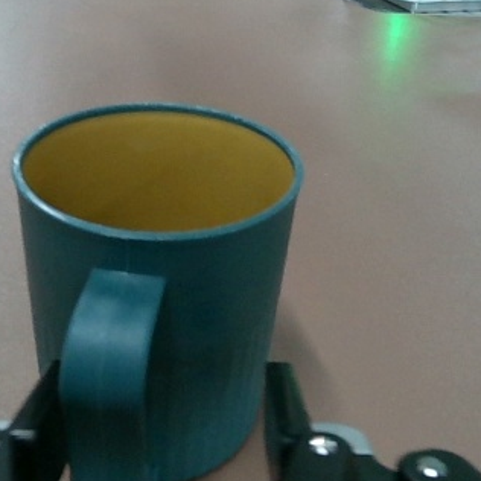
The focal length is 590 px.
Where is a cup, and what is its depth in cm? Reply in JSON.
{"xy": [157, 206], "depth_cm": 20.4}
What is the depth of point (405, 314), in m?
0.252
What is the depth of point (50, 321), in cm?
15.2
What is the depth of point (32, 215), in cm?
14.0
